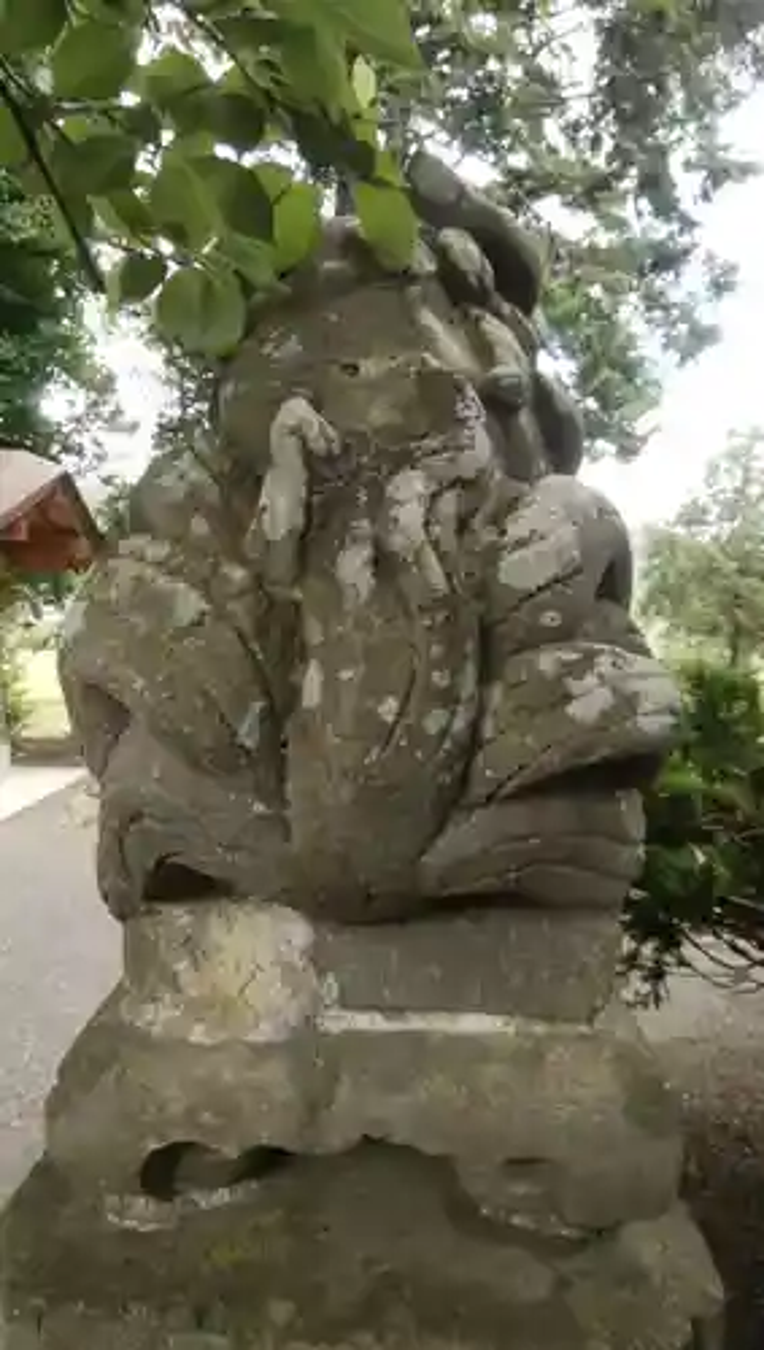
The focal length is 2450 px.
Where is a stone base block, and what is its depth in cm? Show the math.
Pixel: (373, 1092)
Edges: (60, 1081), (676, 1124)
Span in the image = sqrt((676 - 60)^2 + (1124 - 1081)^2) = 617 px
True span ≈ 57.5 cm
Distance from the camera = focal length * true span / span in the image = 2450 * 57.5 / 617 = 228.3 cm
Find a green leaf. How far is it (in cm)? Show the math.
Pixel: (184, 203)
Edges: (166, 155), (201, 247)
Span in the image = sqrt((201 - 166)^2 + (247 - 155)^2) = 98 px
True span ≈ 7.5 cm
Distance from the camera = focal length * true span / span in the image = 2450 * 7.5 / 98 = 187.5 cm
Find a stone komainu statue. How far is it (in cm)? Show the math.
Pixel: (376, 614)
Edges: (322, 916), (446, 176)
Span in the image = sqrt((446 - 322)^2 + (916 - 176)^2) = 750 px
True span ≈ 70.1 cm
Distance from the camera = focal length * true span / span in the image = 2450 * 70.1 / 750 = 229.0 cm
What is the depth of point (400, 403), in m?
2.364
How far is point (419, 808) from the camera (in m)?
2.223
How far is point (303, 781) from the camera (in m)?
2.238
